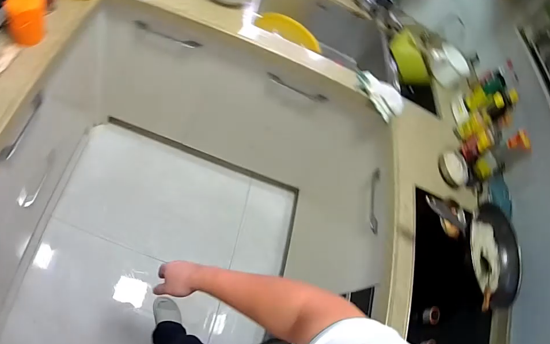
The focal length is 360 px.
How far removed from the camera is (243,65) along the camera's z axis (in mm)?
1091

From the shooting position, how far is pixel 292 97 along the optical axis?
3.941 ft

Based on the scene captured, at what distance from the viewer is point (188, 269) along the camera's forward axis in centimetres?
59.1

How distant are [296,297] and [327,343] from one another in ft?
0.405

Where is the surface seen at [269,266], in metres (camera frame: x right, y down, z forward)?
(-0.011, 0.423, 1.552)

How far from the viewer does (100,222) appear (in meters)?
1.341

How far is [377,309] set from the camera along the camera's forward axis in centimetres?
85.2

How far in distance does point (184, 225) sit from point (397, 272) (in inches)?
37.16

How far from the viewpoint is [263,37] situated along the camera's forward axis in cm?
105.2

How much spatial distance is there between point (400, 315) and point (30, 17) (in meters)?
1.134

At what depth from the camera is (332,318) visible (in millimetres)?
411

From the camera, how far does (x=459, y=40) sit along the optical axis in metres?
1.315

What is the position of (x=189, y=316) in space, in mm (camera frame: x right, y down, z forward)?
(-329, 624, 1391)

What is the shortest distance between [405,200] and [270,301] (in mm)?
632

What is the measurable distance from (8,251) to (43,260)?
13.32 inches

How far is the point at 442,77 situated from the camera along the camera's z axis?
4.295ft

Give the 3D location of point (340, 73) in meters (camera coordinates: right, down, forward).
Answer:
(0.214, -0.298, 1.072)
